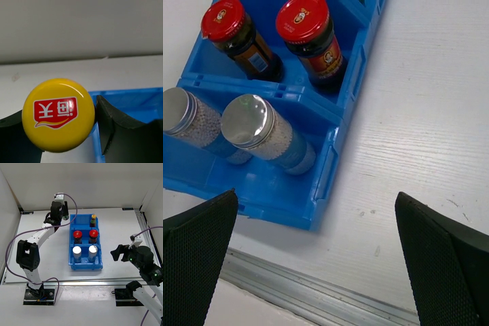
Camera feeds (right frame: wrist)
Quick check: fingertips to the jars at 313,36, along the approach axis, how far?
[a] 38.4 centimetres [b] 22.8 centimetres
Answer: [b]
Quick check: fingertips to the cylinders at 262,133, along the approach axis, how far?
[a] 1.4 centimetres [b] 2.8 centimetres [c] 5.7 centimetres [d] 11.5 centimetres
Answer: [d]
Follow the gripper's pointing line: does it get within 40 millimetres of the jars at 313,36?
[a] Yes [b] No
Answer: [a]
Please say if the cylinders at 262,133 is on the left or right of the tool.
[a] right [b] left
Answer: [b]
